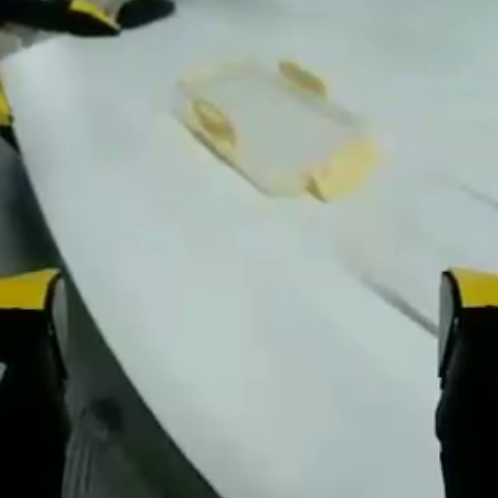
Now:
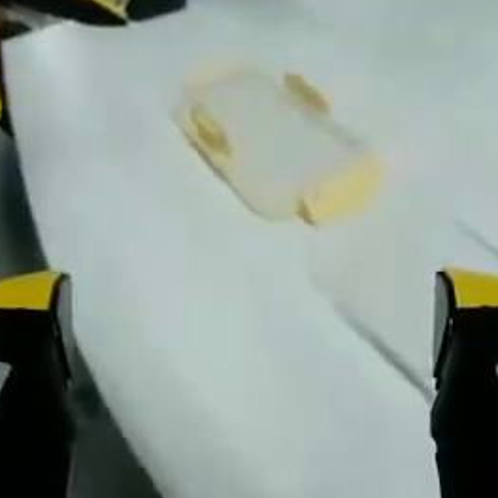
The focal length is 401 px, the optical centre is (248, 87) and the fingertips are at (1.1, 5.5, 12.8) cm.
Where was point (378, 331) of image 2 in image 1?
[393, 288]
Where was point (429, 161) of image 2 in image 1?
[427, 132]
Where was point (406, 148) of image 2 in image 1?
[404, 122]
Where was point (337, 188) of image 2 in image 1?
[343, 164]
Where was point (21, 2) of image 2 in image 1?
[15, 20]
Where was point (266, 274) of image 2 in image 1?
[281, 249]
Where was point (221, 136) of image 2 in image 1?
[226, 125]
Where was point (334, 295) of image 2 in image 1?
[347, 262]
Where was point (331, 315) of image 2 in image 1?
[344, 282]
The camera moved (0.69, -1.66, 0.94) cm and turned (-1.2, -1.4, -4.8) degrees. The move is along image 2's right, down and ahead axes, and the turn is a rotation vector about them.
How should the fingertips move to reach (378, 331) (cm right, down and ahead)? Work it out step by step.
Match in image 1: (393, 288)
Lens distortion: too large to triangulate
Estimated depth ≈ 18.1 cm
Right of the camera ≈ 7.0 cm
Down from the camera ≈ 13.3 cm
From the fingertips = (right, down, depth) - fingertips = (7.0, 13.3, 18.1) - (1.1, 5.5, 12.8) = (5.9, 7.8, 5.3) cm
Between the fingers? no
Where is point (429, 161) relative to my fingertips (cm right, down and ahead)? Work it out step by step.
Match in image 1: (427, 132)
Lens distortion: too large to triangulate
Estimated depth ≈ 29.9 cm
Right of the camera ≈ 14.7 cm
Down from the camera ≈ 6.0 cm
From the fingertips = (right, down, depth) - fingertips = (14.7, 6.0, 29.9) - (1.1, 5.5, 12.8) = (13.6, 0.5, 17.1) cm
Between the fingers? no
